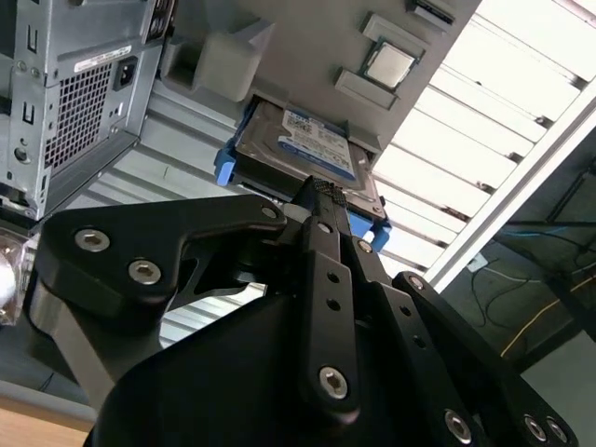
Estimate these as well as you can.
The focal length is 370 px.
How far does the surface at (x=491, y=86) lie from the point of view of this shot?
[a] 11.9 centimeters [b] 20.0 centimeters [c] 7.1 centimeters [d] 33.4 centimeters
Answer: [d] 33.4 centimeters
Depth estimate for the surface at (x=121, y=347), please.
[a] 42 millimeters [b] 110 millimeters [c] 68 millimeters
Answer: [c] 68 millimeters
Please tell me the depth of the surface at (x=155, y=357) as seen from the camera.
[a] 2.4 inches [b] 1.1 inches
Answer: [a] 2.4 inches
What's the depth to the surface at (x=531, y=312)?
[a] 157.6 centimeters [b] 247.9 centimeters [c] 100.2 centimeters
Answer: [a] 157.6 centimeters
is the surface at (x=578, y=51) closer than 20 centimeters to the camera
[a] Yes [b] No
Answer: [b] No
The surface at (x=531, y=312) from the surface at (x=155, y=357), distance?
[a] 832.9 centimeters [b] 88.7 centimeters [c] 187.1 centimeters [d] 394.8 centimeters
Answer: [c] 187.1 centimeters
